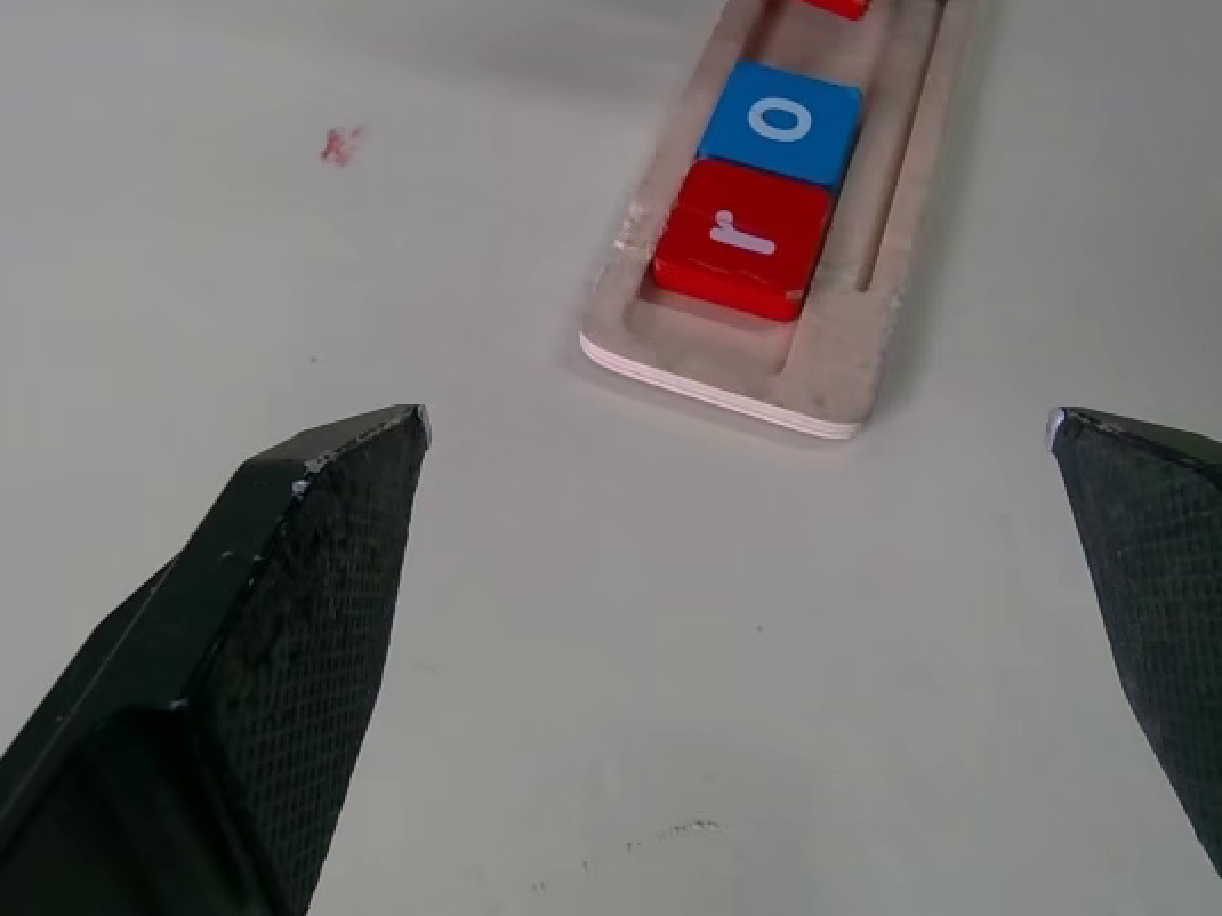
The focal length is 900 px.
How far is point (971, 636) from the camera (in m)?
0.154
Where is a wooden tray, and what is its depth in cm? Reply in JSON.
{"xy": [805, 373], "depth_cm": 17.4}
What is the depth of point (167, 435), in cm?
16.2
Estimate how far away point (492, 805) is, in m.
0.136
